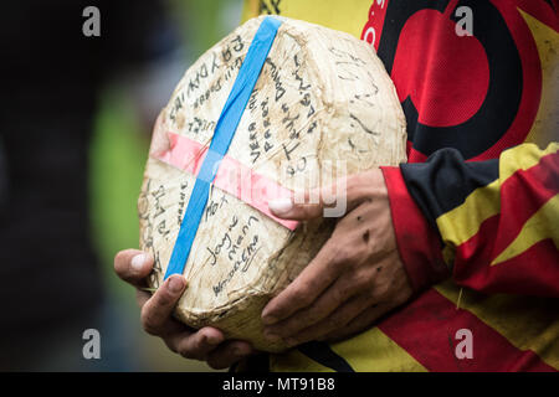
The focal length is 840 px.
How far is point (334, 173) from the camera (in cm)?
57.0
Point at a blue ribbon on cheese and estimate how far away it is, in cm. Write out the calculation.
Position in the image: (221, 140)
Endpoints: (167, 277), (271, 16)
Span in the image = sqrt((271 - 167)^2 + (277 - 16)^2) = 281 px
Actual span ≈ 21.5 cm
Depth = focal length * actual span / span in the image = 840 * 21.5 / 281 = 64.3 cm
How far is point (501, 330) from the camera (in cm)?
56.9
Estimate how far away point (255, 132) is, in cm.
61.7
